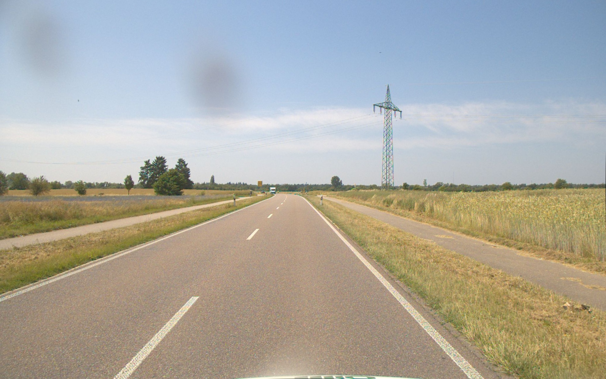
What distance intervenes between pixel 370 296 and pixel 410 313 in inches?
40.1

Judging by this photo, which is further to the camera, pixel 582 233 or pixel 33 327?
pixel 582 233

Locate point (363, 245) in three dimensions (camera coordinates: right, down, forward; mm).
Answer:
(1501, 1528, 13866)

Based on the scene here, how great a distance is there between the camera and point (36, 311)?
256 inches

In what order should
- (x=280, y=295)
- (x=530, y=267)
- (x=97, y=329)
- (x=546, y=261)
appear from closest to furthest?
(x=97, y=329), (x=280, y=295), (x=530, y=267), (x=546, y=261)

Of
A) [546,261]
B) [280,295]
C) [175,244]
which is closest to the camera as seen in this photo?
[280,295]

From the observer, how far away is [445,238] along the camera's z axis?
19764 millimetres

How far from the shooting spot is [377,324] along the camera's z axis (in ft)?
19.3

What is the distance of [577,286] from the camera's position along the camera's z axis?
1006cm

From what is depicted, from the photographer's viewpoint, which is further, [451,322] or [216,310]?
[216,310]

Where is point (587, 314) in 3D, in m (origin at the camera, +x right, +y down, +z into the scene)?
(3.87, 1.69, 7.06)

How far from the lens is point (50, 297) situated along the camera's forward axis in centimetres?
742

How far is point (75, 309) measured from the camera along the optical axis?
6589mm

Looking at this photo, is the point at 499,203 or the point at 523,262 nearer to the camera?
the point at 523,262

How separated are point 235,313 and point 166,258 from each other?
556cm

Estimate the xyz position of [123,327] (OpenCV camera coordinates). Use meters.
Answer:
(-2.08, 1.52, 5.73)

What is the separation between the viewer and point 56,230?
2284 cm

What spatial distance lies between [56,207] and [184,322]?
22.8 m

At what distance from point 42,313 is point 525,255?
42.1ft

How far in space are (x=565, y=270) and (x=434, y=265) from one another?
156 inches

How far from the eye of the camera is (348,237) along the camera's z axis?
16.4 meters

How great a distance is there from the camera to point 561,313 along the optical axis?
6957mm

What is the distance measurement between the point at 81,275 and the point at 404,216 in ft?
85.9
